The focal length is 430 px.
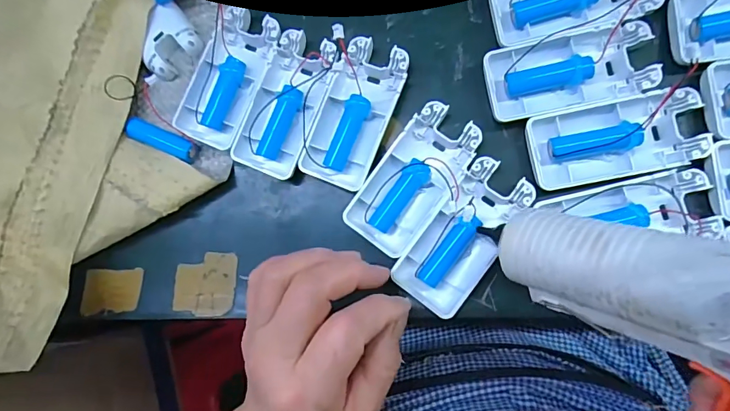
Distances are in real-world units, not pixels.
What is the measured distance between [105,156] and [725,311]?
0.331 metres

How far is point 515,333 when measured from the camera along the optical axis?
33.9 centimetres

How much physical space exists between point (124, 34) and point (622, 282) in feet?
1.064

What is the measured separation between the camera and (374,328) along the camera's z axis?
210 millimetres

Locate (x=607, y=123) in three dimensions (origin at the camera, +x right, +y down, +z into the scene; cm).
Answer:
(14.0, -4.7, 24.9)

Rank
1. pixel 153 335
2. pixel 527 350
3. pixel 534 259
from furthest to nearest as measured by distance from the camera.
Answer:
pixel 153 335 → pixel 527 350 → pixel 534 259

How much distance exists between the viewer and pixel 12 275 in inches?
9.74

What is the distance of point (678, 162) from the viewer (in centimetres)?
24.0

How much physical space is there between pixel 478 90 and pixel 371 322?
0.159 m

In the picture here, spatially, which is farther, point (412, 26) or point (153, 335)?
point (153, 335)

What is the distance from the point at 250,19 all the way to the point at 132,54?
0.269ft

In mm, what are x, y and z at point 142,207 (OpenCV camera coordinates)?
(-143, 1, 279)

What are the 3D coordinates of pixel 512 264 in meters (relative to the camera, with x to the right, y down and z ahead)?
(0.073, 0.029, 0.212)

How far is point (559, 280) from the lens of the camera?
0.632 feet

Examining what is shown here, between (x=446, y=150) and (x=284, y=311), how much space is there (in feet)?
0.457

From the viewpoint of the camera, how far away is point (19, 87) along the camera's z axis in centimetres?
26.5

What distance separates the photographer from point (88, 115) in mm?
287

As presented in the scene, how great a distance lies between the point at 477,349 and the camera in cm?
32.4

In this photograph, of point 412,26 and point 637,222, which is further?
point 412,26

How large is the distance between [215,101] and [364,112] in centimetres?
10.0

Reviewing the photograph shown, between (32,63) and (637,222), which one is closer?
(637,222)

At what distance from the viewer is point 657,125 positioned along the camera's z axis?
25.5 centimetres

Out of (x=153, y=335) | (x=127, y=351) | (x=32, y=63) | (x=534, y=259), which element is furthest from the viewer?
(x=153, y=335)
